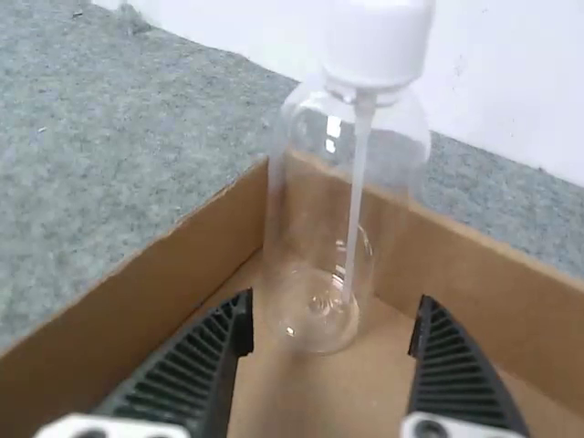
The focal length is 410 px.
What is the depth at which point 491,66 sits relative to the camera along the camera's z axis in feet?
0.82

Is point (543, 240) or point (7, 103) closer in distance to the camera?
point (543, 240)

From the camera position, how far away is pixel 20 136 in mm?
233

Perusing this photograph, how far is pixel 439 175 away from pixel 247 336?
17.7cm

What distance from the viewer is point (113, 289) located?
0.12 m

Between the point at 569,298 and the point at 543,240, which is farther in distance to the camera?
the point at 543,240

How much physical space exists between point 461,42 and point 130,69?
0.23 meters

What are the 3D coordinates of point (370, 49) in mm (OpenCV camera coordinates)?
(16, -39, 95)

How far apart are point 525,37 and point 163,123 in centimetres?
21.8

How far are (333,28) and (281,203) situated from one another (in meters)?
0.05

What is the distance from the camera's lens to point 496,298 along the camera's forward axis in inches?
5.75

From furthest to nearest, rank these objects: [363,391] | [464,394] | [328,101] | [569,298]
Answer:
1. [363,391]
2. [569,298]
3. [328,101]
4. [464,394]

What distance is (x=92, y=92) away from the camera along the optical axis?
0.900 ft

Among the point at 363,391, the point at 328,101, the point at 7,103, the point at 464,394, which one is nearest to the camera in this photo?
the point at 464,394

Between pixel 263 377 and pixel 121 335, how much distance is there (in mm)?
52

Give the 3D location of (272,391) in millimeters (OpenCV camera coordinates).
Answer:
(-10, 62, 148)

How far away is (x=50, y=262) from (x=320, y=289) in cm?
11.8

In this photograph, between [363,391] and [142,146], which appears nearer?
[363,391]

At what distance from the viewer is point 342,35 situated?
3.69 inches

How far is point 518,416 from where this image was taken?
7.7cm

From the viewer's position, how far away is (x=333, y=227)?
123mm

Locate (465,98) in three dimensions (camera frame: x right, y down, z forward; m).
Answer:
(0.107, -0.078, 0.267)

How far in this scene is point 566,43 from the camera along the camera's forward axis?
224 mm
